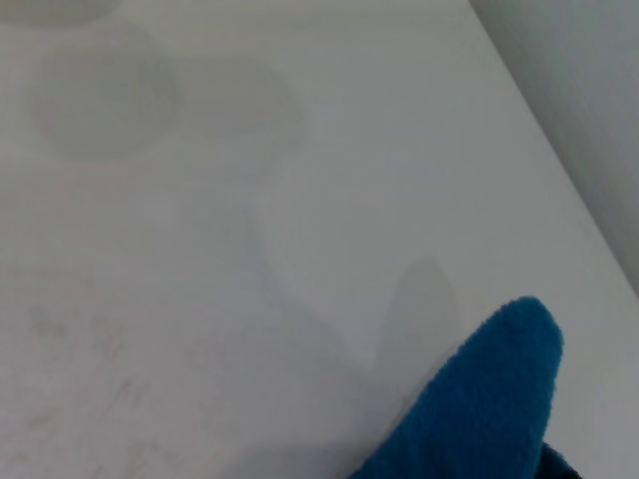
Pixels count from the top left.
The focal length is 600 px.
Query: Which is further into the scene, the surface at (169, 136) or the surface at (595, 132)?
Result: The surface at (595, 132).
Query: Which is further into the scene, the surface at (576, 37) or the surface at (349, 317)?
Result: The surface at (576, 37).
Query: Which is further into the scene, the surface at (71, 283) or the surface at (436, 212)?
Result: The surface at (436, 212).
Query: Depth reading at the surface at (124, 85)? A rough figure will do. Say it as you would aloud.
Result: Twenty-six centimetres.
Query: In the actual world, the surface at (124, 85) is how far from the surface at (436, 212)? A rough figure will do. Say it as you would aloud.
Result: Sixteen centimetres.
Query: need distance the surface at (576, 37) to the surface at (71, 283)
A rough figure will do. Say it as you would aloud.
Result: Twenty-nine centimetres.
